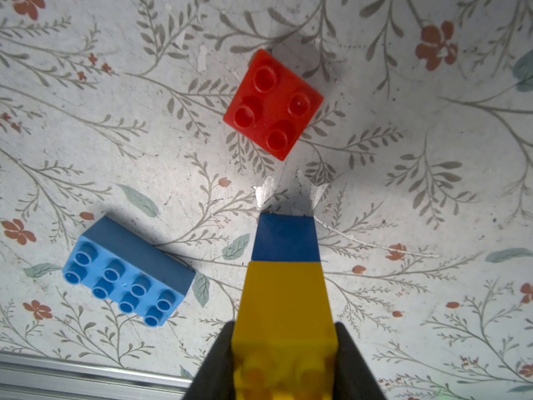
> I'm about to grab the red square brick at column 273, row 103. How wide is it? Tell me briefly.
3.1 centimetres
> What's the camera depth reading for the floral mat at column 486, row 125? Answer in a sentence.
It's roughly 12.7 centimetres from the lens.
> Which one is less deep in the scene, the light-blue oblong brick at column 126, row 271 or the yellow brick at column 283, row 299? Answer in a sentence.
I'd say the yellow brick.
> What depth would a depth sensor at the camera report for the blue brick at column 285, row 237? Answer in a sentence.
That's 12.8 centimetres.
